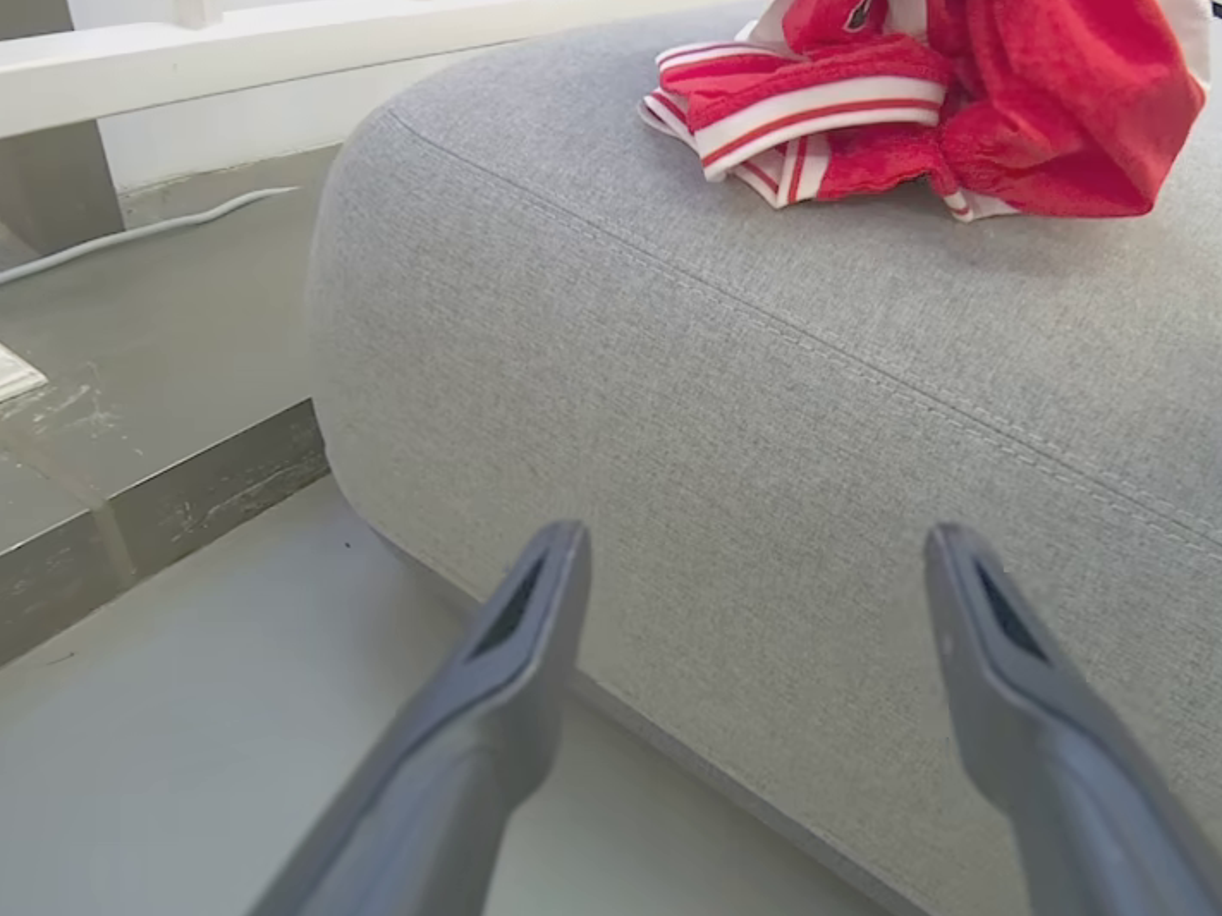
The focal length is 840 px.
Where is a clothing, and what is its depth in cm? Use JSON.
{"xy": [1006, 66], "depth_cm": 27.7}
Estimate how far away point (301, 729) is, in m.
0.475
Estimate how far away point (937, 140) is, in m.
0.306
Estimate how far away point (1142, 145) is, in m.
0.282
